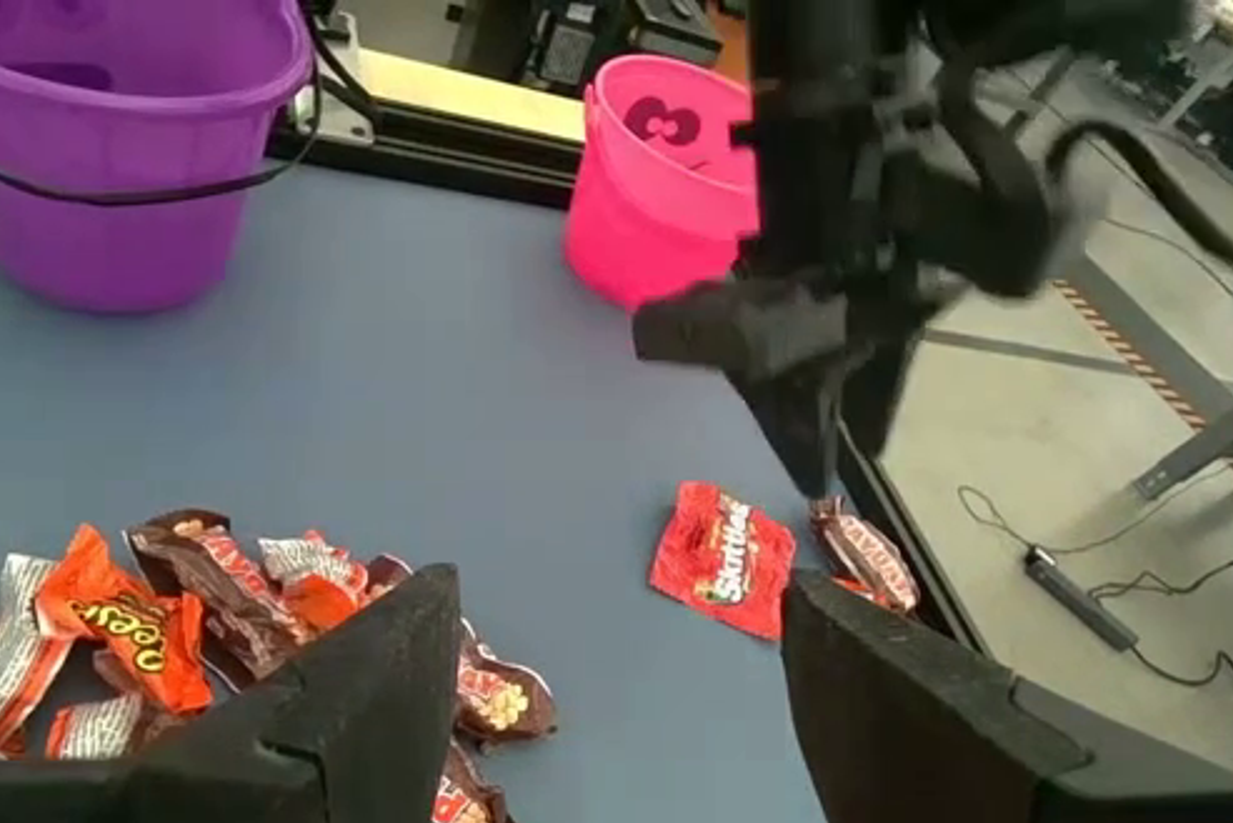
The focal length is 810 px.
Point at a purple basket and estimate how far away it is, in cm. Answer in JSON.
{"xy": [103, 96], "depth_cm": 28.2}
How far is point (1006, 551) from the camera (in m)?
1.941
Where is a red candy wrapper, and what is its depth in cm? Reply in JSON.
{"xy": [726, 551], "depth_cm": 42.0}
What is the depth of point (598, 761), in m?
0.332
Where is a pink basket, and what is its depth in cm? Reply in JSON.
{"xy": [664, 191], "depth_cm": 46.6}
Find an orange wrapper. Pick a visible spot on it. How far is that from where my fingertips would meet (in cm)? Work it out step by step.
Where the fingertips would meet: pixel (629, 594), depth ≈ 10.9 cm
Orange wrapper: pixel (98, 604), depth ≈ 27.0 cm
Ahead = object depth − fingertip depth = 27.0 − 10.9 = 16.1 cm
Right of the fingertips ≈ -16.3 cm
Down from the fingertips ≈ 3.1 cm
Total distance = √(ahead² + right² + down²) = √(16.1² + (-16.3)² + 3.1²) = 23.1 cm
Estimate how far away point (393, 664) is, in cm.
7.4
